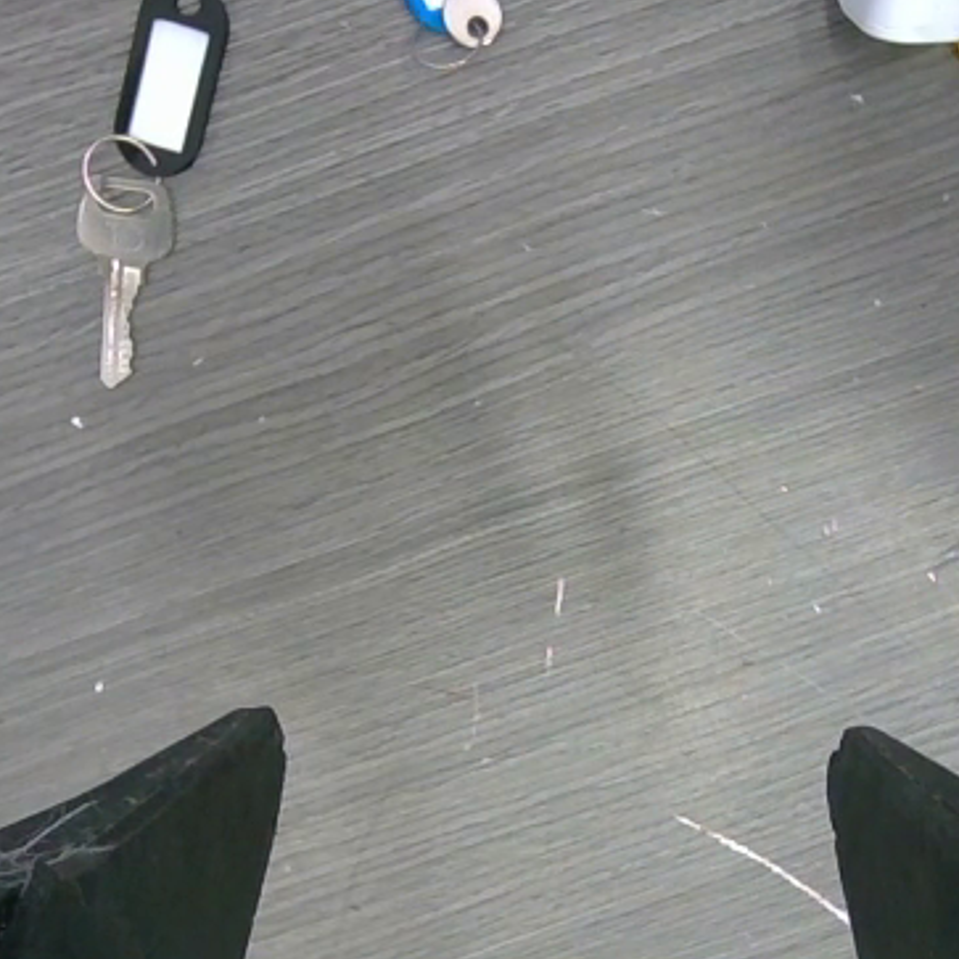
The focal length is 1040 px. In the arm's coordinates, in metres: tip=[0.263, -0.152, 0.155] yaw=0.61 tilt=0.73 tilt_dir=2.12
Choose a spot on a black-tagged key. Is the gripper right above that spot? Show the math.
Black-tagged key: pixel (178, 51)
Where the gripper would land: (532, 601)
Error right in the image ≈ -0.089 m
Error up in the image ≈ 0.140 m
Image right, in the arm's axes = (cos(yaw), sin(yaw)) = (cos(0.61), sin(0.61)) = (0.820, 0.573)
Image up, in the arm's axes = (-sin(yaw), cos(yaw)) = (-0.573, 0.820)
Move = error right × image right + error up × image up = -0.089 × (0.820, 0.573) + 0.140 × (-0.573, 0.820) = (-0.153, 0.064) m
Goal = tip + move = (0.263, -0.152) + (-0.153, 0.064) = (0.110, -0.088) m
Length of the move = √((-0.153)² + 0.064²) = 0.166 m
Lined up (within 0.02 m)? 0.166 ≥ 0.02, so no
